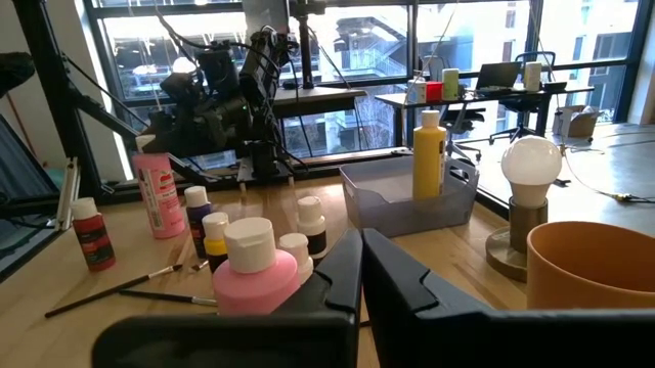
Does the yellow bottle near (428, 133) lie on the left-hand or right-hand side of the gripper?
right
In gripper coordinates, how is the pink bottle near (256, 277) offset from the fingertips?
left 2.1 inches / down 2.2 inches / forward 2.2 inches
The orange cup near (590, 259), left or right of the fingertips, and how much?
right 7.1 inches
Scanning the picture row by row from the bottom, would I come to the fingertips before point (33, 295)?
no
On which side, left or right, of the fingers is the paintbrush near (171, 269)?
left
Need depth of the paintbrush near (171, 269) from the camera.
17.6 inches
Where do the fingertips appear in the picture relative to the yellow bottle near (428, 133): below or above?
below
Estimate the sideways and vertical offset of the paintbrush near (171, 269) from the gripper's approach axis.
left 9.1 inches / down 8.1 inches
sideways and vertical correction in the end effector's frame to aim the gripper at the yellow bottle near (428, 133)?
right 4.8 inches / down 1.6 inches
